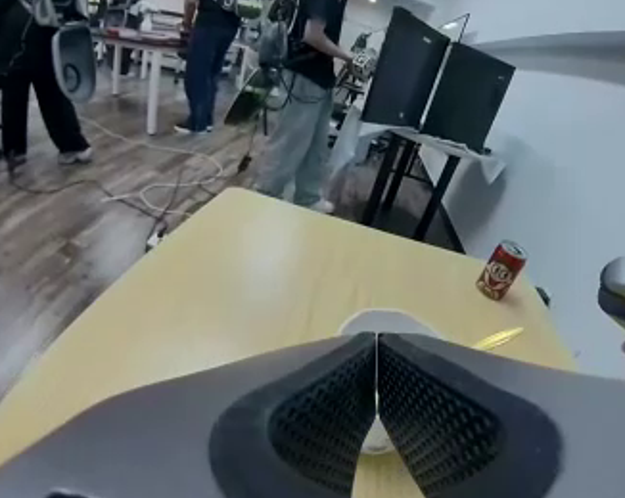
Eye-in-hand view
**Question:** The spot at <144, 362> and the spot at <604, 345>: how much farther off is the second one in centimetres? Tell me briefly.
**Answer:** About 37.8 cm further away.

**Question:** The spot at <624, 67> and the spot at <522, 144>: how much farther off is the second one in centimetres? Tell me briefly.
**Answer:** About 69.6 cm further away.

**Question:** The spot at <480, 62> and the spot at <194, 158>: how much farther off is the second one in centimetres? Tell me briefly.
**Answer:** About 105.2 cm further away.

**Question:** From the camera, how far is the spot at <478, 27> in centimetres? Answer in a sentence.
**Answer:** The depth is 177.3 cm.

